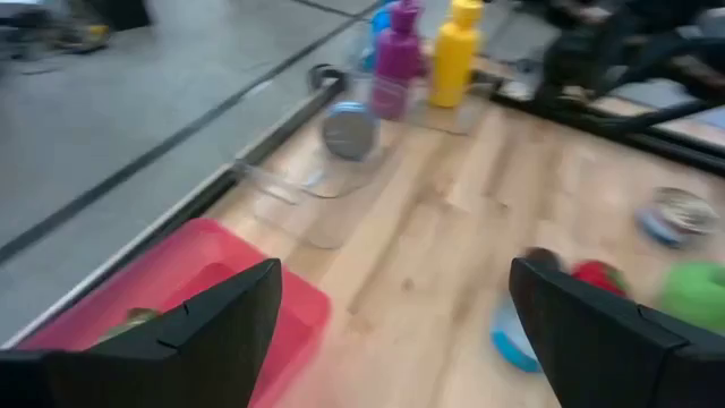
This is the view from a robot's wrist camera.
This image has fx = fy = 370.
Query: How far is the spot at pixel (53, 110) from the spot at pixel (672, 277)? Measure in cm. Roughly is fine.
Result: 259 centimeters
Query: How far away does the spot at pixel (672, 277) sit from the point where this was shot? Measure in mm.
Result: 424 millimeters
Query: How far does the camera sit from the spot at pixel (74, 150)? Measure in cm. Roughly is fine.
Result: 175 centimeters
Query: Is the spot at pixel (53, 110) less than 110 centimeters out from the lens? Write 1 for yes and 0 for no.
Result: 0
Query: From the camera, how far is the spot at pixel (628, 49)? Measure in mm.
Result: 340 millimeters
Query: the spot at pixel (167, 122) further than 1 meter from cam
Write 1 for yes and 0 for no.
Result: 1
